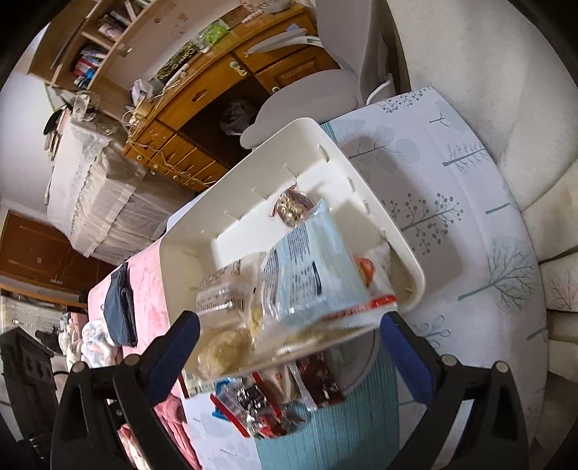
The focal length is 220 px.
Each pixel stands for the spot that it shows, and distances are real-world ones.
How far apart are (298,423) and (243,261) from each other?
25.0 centimetres

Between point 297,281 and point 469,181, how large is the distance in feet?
0.83

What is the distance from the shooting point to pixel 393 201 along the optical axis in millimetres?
252

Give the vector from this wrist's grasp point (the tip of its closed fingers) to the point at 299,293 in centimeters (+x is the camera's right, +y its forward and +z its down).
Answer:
(0.8, 6.7, 0.3)

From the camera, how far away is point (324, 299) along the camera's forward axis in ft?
0.57

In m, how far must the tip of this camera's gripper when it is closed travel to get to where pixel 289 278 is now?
0.09

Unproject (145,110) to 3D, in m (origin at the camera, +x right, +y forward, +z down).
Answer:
(-0.736, 0.787, -0.711)

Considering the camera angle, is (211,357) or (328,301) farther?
(211,357)

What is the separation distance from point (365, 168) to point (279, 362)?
0.26 m

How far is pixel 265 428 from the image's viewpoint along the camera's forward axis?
0.23 meters

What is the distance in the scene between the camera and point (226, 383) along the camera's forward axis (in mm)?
273

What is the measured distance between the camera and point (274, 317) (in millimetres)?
201

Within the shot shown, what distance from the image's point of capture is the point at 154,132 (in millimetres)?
864

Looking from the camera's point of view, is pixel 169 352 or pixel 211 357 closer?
pixel 169 352

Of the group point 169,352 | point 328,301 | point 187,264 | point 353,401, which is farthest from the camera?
point 187,264

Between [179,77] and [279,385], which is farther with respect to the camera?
[179,77]

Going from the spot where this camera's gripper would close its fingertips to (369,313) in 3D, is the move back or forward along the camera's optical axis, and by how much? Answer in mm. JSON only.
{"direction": "forward", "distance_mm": 37}

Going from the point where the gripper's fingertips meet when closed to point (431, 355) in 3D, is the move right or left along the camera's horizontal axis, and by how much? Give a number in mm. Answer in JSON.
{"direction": "right", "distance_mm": 55}

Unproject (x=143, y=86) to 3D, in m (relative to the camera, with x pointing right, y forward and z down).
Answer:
(-0.796, 0.756, -0.886)

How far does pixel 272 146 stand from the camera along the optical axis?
270 millimetres

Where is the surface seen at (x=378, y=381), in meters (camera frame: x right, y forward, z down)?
(0.105, 0.214, 0.157)

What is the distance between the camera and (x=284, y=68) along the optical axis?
706 millimetres

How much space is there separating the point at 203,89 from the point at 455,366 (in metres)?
1.09

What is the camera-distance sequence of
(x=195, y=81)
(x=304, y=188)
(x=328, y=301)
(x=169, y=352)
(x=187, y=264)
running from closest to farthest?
(x=169, y=352), (x=328, y=301), (x=304, y=188), (x=187, y=264), (x=195, y=81)

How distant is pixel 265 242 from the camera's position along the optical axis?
1.087 ft

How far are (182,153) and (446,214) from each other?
125.7 cm
